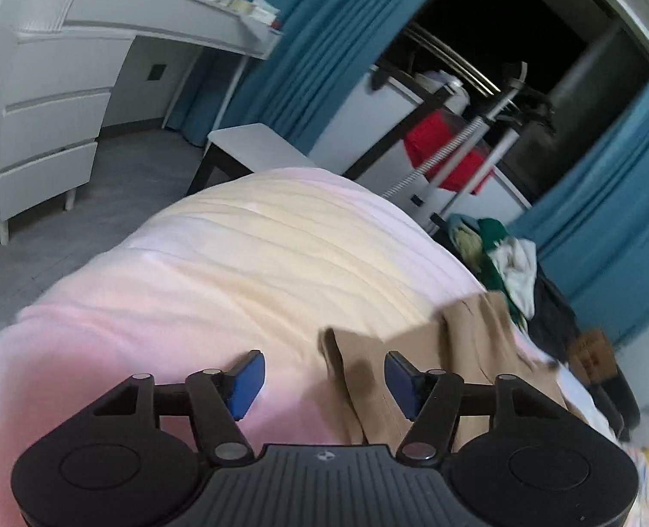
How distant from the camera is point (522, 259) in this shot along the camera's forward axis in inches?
43.39

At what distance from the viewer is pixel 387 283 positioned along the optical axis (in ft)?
0.98

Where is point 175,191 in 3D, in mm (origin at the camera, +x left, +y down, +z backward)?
(634, -311, -1248)

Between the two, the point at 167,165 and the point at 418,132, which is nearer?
the point at 418,132

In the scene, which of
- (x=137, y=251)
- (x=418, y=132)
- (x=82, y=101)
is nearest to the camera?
(x=137, y=251)

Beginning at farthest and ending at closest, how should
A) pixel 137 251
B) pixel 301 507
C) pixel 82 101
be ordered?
pixel 82 101 → pixel 137 251 → pixel 301 507

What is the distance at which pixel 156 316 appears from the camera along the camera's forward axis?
161 millimetres

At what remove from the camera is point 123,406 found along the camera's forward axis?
0.07 meters

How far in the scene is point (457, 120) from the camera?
3.405ft

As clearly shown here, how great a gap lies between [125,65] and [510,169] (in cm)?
187.5

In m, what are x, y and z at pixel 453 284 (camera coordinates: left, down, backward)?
(-0.166, 0.025, -0.389)

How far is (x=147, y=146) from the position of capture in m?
1.34

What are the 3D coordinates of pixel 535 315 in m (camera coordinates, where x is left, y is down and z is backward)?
(-0.838, 0.195, -1.067)

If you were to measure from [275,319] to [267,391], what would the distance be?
0.05 metres

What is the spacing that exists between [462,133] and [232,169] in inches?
27.86

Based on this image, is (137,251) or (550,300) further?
(550,300)

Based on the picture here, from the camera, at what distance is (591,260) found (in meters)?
1.33

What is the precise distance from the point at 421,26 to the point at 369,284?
1.97 m

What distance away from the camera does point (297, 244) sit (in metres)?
0.27

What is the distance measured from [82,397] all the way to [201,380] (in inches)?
3.11

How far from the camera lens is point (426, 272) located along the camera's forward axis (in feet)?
1.19

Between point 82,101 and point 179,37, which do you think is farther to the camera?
point 179,37

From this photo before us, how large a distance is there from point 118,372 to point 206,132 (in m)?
1.65
